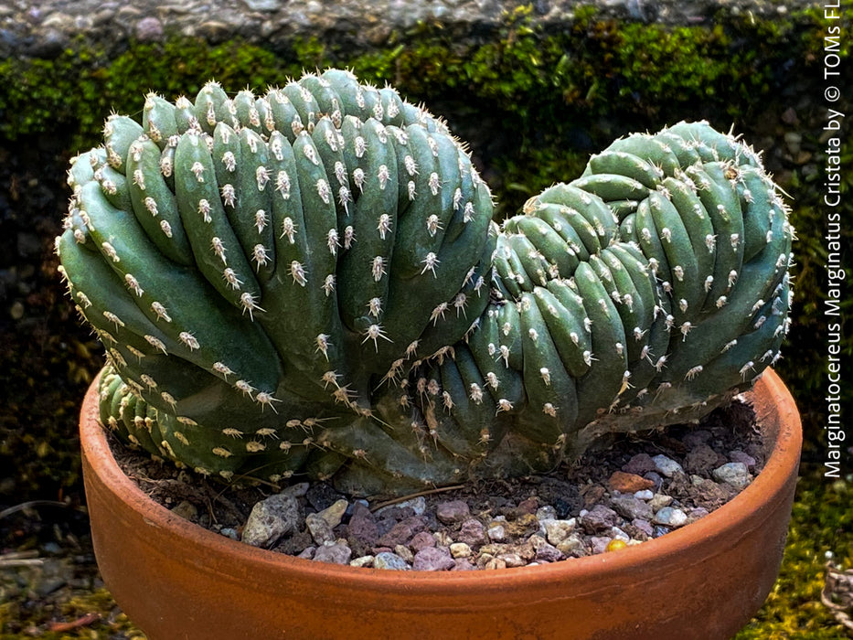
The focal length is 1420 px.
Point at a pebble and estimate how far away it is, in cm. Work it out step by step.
Location: (272, 519)
Opposite edges: (243, 541), (297, 501)
Size in the image = √((297 − 243)² + (541 − 501)²) = 67 px
Physical size ≈ 1.6 cm
Distance = focal length × physical size ÷ size in the image = 1420 × 1.6 ÷ 67 = 33.9 cm
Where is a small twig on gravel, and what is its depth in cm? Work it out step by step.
Location: (416, 496)
Opposite edges: (370, 509), (463, 485)
Size in the image = √((463 − 370)² + (509 − 485)²) = 96 px
Physical size ≈ 2.5 cm
Distance = focal length × physical size ÷ size in the image = 1420 × 2.5 ÷ 96 = 37.0 cm
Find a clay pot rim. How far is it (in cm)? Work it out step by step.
Location: (574, 567)
Opposite edges: (146, 523), (783, 490)
Size in the image = √((783 − 146)² + (523 − 490)²) = 638 px
Physical size ≈ 15.0 cm
Distance = focal length × physical size ÷ size in the image = 1420 × 15.0 ÷ 638 = 33.4 cm
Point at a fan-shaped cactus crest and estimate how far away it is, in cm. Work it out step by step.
Location: (408, 289)
Opposite edges: (68, 278), (786, 300)
Size in the image = √((786 − 68)² + (300 − 278)²) = 718 px
Physical size ≈ 16.8 cm
Distance = focal length × physical size ÷ size in the image = 1420 × 16.8 ÷ 718 = 33.2 cm
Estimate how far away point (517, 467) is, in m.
0.367
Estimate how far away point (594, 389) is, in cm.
34.5
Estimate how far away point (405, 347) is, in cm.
32.8
